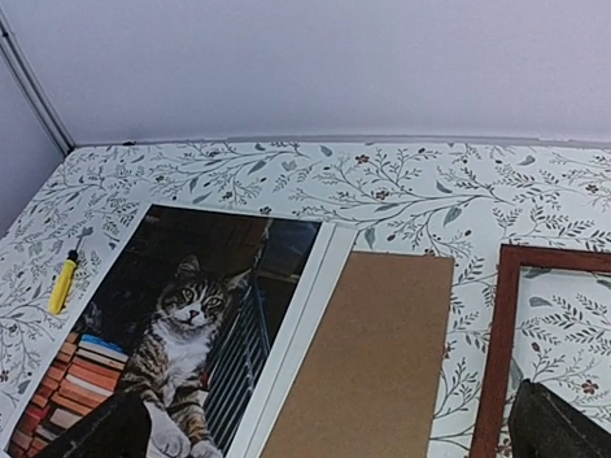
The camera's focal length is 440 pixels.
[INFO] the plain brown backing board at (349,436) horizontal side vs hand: right
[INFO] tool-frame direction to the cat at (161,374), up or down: down
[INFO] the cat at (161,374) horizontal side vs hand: left
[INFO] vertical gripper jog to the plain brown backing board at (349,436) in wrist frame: down: 236 mm
